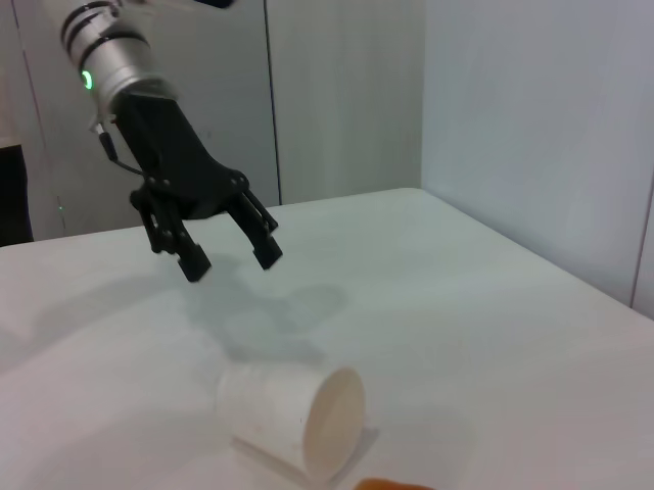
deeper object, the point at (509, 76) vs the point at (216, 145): The point at (216, 145)
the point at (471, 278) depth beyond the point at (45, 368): 6.0 inches
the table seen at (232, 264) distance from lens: 30.9 inches
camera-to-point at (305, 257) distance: 31.5 inches
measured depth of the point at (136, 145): 18.5 inches
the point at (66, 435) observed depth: 19.7 inches
